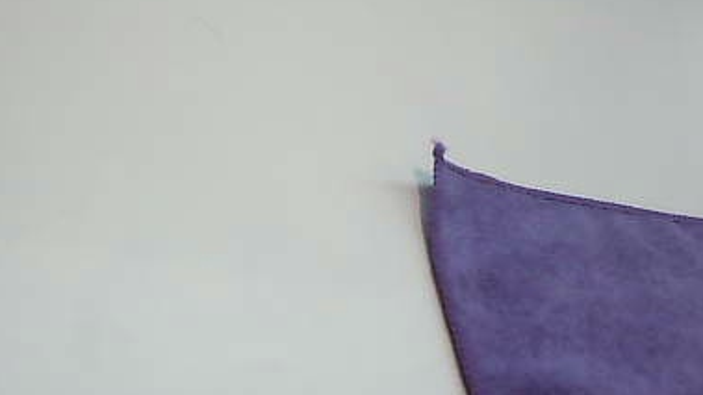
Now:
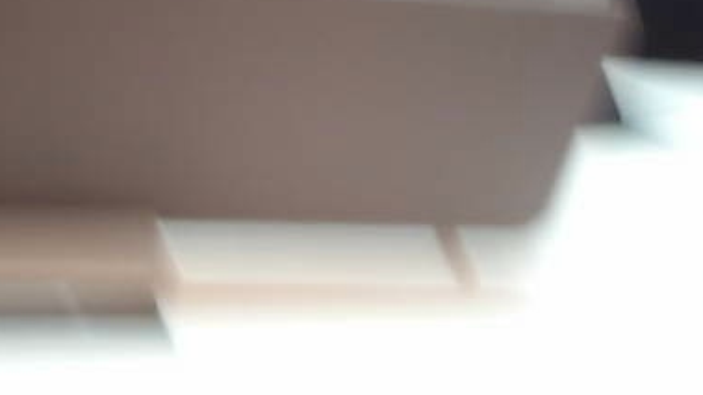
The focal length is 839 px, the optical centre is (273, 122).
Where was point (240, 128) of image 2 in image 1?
out of view
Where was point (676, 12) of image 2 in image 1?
out of view
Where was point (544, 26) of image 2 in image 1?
out of view
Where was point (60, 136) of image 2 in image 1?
out of view
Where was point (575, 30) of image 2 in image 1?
out of view
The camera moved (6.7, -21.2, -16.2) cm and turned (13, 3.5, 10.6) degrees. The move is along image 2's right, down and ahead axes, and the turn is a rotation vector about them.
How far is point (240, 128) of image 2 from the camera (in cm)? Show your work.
Match in image 1: out of view, so can't triangulate
Estimated depth ≈ 77.8 cm
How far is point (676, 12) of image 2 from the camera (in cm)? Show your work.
Match in image 1: out of view, so can't triangulate
Estimated depth ≈ 206.5 cm
